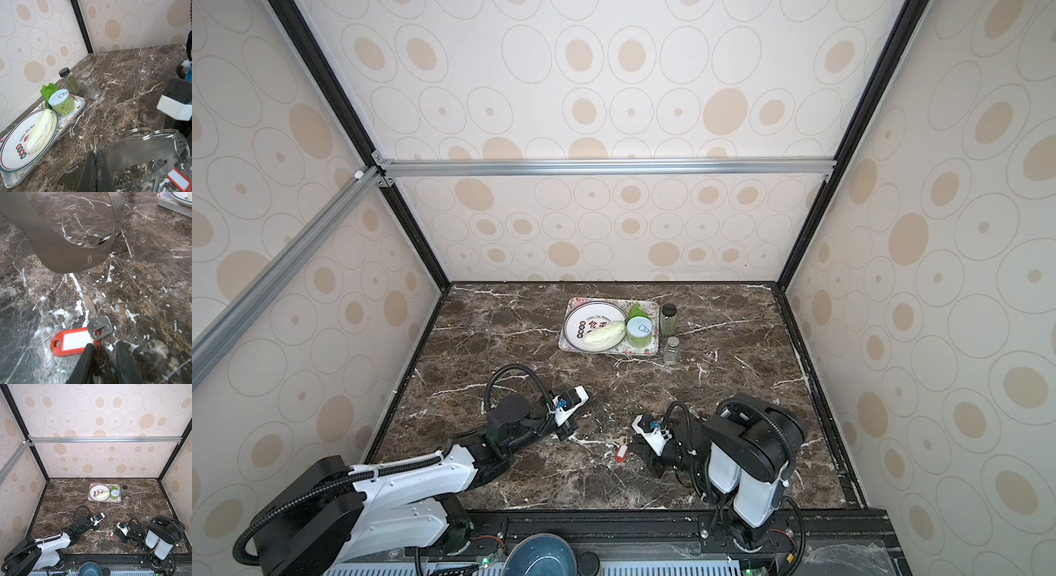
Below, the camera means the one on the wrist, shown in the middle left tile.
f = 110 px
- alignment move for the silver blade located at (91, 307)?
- 0.014 m to the left, 0.010 m up
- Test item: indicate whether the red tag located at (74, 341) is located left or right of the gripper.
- Left
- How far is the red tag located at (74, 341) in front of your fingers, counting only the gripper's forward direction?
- 0.010 m
